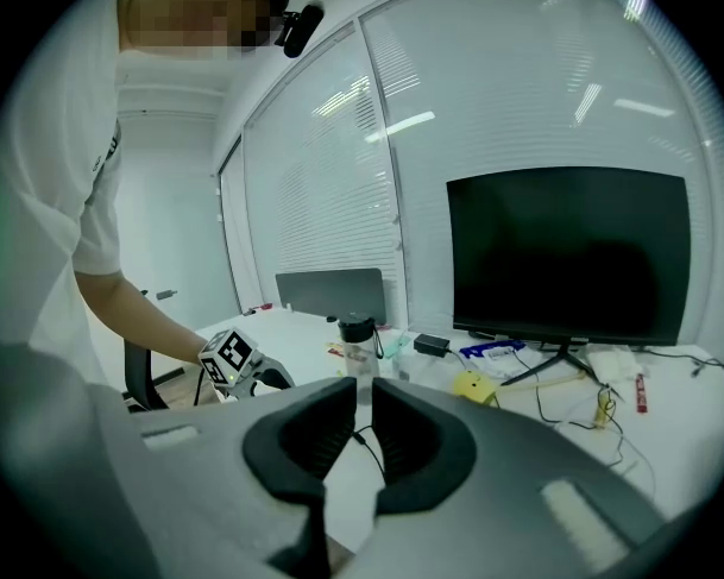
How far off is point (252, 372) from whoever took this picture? 0.293 meters
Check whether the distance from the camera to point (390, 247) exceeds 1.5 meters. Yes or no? no
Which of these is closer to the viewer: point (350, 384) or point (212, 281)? point (350, 384)
